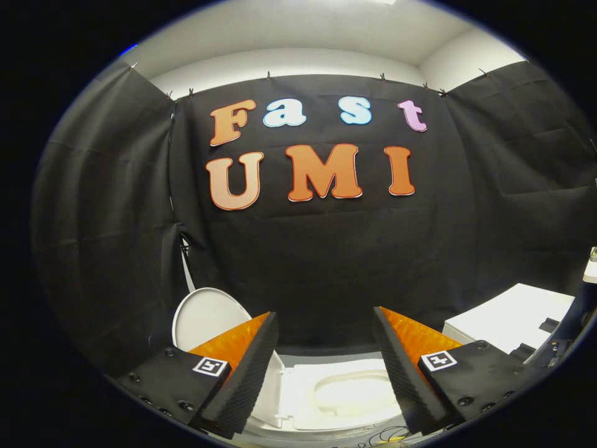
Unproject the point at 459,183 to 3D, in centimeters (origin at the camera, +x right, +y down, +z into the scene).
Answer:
(103.3, -32.0, 99.8)

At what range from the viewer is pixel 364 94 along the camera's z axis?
1.043 metres

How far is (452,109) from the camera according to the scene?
97.6cm

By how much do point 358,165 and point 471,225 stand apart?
898 millimetres

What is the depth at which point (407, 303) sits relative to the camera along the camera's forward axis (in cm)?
106.1

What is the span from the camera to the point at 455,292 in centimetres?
102.2

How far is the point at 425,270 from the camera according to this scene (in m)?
1.038

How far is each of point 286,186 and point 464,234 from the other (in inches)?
46.46

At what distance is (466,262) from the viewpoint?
1.007m

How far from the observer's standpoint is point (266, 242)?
3.640ft

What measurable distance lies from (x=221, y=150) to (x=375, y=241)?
3.519ft

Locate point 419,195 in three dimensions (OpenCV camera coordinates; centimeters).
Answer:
(69.5, -20.3, 102.6)

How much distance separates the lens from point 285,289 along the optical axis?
114.1cm

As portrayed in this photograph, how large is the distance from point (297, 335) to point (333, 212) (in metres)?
0.943

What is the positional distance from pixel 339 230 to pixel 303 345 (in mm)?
942

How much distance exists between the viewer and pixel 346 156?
40.87 inches

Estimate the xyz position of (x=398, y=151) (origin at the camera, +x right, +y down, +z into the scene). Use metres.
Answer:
(0.575, -0.501, 1.026)

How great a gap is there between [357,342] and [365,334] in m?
0.100
